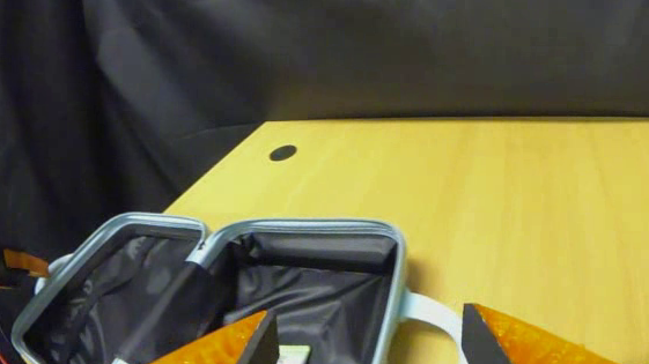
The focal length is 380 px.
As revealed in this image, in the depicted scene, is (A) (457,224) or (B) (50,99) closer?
(A) (457,224)

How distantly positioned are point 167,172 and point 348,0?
2.314ft

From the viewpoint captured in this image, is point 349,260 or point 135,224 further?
point 135,224

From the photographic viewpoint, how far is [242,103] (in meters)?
0.78

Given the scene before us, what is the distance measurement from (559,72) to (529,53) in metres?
0.07

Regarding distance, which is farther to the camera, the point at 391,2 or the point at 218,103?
the point at 218,103

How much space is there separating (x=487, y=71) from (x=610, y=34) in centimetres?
23.4

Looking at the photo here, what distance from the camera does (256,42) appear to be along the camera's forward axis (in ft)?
2.18

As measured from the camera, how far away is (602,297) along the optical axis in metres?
0.28

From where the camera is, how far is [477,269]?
1.209 ft

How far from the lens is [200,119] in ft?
2.81

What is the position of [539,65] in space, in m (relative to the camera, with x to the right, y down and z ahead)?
(0.351, -0.216, 0.506)

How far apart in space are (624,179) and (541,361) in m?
0.47

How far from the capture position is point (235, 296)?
1.323 feet

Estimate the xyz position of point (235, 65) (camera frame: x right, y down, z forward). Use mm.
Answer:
(-190, -271, 720)

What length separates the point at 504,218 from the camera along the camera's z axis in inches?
16.42

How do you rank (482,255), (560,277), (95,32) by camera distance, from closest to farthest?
(560,277) → (482,255) → (95,32)

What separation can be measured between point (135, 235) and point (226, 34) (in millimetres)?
468

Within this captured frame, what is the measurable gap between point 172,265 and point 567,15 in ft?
2.28

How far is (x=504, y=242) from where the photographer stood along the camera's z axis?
0.39 metres

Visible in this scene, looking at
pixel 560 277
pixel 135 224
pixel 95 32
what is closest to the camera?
pixel 560 277

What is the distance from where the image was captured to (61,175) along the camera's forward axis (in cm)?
71.9

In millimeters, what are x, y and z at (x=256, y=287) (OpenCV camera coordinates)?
(-82, 140, 415)
